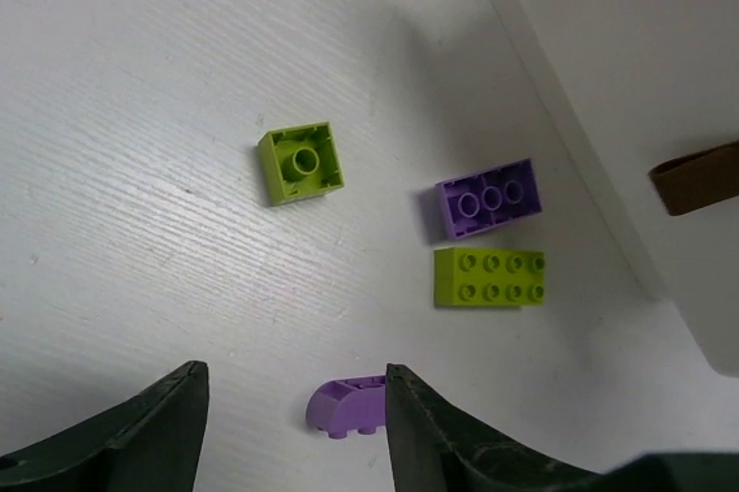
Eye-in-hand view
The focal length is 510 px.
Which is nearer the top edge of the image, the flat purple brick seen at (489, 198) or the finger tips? The flat purple brick seen at (489, 198) is nearer the top of the image than the finger tips.
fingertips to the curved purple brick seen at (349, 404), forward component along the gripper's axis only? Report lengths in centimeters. Something like 4.1 cm.
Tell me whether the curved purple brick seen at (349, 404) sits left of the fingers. no
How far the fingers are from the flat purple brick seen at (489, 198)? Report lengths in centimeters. It measures 19.2 cm.
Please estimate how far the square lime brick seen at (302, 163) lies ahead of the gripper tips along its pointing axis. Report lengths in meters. Roughly 0.135 m ahead of the tips.
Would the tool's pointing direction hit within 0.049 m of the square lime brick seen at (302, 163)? yes
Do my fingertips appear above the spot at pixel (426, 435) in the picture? Yes.
